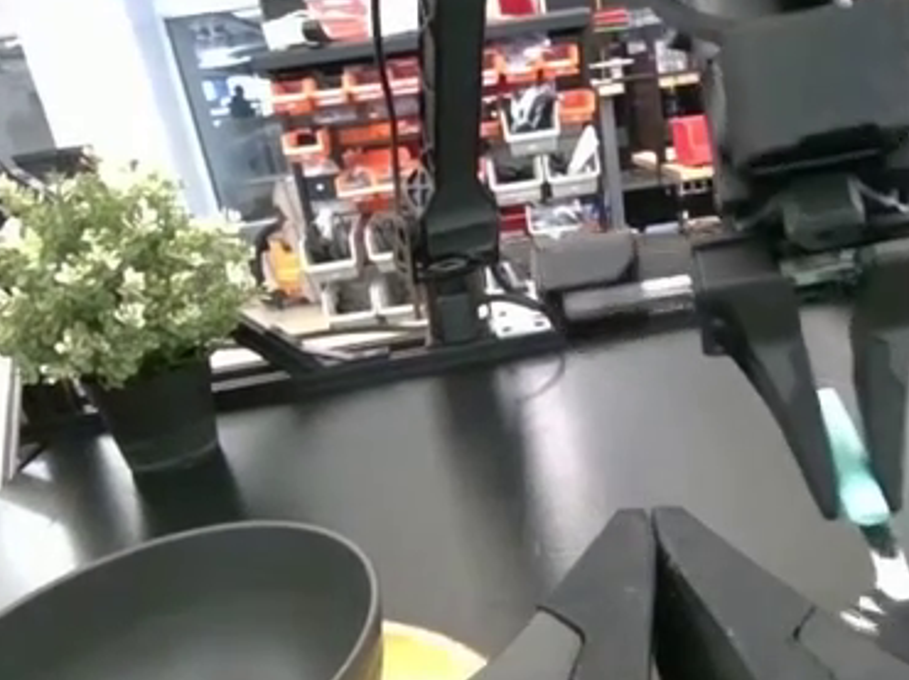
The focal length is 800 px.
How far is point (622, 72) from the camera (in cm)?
233.0
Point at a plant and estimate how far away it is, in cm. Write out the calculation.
Location: (114, 278)
Opposite edges: (104, 167), (110, 386)
Apparent size = sqrt((110 - 104)^2 + (386 - 167)^2) = 219 px
Physical size: about 13.8 cm
Distance from the camera = focal length * physical size / apparent size = 800 * 13.8 / 219 = 50.4 cm
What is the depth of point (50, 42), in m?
4.030
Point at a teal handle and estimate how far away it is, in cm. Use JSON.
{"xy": [863, 499], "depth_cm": 23.3}
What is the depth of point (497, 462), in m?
0.510
